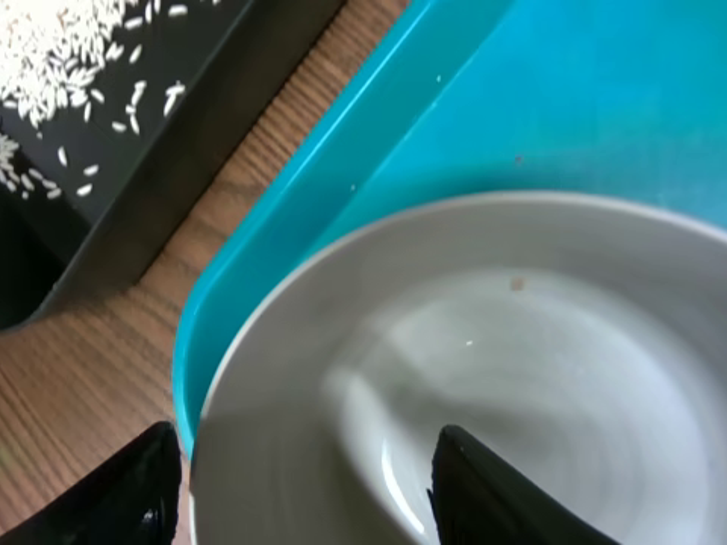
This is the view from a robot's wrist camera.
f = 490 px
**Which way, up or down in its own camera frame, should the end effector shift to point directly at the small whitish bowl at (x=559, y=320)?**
Go up to aim at the small whitish bowl at (x=559, y=320).

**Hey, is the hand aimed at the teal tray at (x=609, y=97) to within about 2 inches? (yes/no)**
no

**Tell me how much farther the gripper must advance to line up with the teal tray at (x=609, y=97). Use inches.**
I'd say 2.1 inches.

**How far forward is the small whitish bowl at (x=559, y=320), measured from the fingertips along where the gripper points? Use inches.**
Approx. 1.1 inches.

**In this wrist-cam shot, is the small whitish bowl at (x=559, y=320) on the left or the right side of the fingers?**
From what I can see, right.

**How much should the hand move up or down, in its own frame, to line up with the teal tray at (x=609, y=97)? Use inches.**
In the gripper's own frame, the vertical correction needed to align with the teal tray at (x=609, y=97) is 2.4 inches up.

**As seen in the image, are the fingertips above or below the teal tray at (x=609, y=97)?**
In the image, the fingertips are below the teal tray at (x=609, y=97).

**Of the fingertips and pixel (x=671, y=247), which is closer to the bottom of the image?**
The fingertips are closer to the bottom edge than pixel (x=671, y=247).

